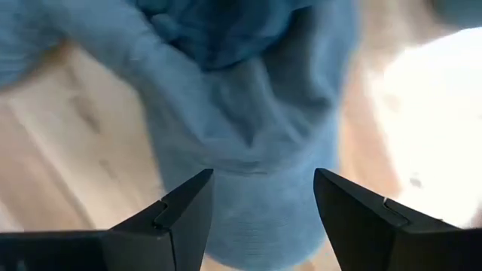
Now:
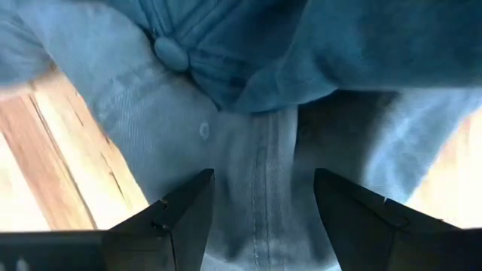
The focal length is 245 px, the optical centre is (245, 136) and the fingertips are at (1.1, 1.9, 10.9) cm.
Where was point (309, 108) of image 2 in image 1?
[267, 50]
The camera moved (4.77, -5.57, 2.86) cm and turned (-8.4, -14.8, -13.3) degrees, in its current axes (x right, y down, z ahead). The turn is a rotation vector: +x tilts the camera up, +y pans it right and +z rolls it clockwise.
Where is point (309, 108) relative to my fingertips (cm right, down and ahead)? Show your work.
Match in image 1: (267, 50)
Lens distortion: small
Without the rotation = (267, 50) rotated by (8.4, 14.8, 13.3) degrees = (364, 16)
Disparity in y = 16 - 108 = -92 px
Pixels from centre = 16 - 136 = -120 px
Depth = (focal length * move down - pixels from centre * move ahead) / disparity = (245 * (-5.57) - (-120) * 2.86) / (-92) = (-1364.65 - (-343.2)) / (-92) = -1021.45 / (-92) = 11.1 cm
Right of the camera = (x - centre x) * depth / focal length = (309 - 245) * 11.1 / 245 = 2.9 cm
Down from the camera = (y - centre y) * depth / focal length = (108 - 136) * 11.1 / 245 = -1.3 cm
Offset = (right, down, depth) - fingertips = (2.9, -1.3, 11.1) - (1.1, 1.9, 10.9) = (1.8, -3.2, 0.2) cm
If I closed now, would that point be between the fingertips? no
